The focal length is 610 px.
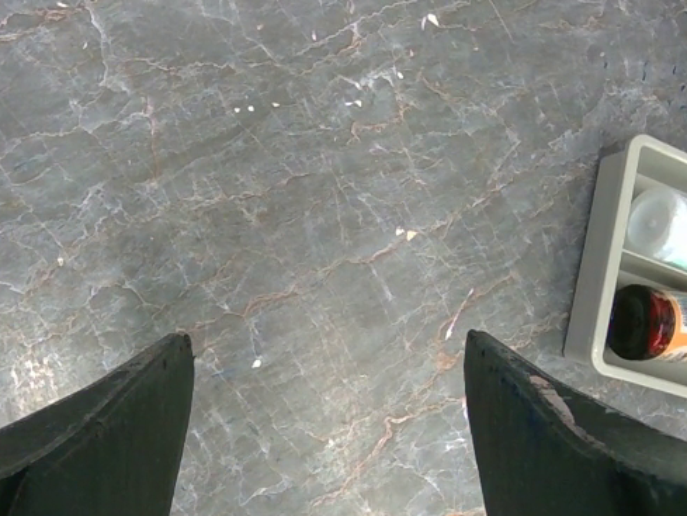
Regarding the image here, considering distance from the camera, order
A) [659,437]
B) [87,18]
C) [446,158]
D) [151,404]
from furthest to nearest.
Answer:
[446,158], [87,18], [151,404], [659,437]

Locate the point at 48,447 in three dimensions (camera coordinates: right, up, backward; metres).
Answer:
(-0.039, -0.025, -0.079)

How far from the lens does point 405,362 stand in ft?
1.104

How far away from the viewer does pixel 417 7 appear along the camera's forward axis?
1.169ft

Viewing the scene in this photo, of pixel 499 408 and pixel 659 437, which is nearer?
pixel 659 437

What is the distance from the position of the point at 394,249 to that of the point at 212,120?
0.119 m

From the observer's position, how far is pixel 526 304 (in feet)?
1.197

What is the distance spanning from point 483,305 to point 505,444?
0.816ft

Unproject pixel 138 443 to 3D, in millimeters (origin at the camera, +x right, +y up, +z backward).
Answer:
(-36, -32, -104)

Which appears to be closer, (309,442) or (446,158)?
(309,442)

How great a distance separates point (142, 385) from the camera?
10.7 cm

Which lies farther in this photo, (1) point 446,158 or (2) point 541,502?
(1) point 446,158

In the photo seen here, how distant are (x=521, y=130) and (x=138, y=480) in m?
0.327

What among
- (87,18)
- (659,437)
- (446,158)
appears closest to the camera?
(659,437)

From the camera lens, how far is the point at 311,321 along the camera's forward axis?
32.1cm

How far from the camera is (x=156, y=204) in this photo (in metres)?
0.300

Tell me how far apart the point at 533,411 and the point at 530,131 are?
1.013 ft

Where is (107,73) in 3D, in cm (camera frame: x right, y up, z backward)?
(-11.6, 9.0, -29.7)

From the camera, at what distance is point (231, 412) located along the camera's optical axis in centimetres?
30.4

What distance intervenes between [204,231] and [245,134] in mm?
55

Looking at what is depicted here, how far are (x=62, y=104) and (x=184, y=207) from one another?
75 mm

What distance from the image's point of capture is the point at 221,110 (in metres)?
0.314

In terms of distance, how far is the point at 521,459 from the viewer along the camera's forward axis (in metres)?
0.102
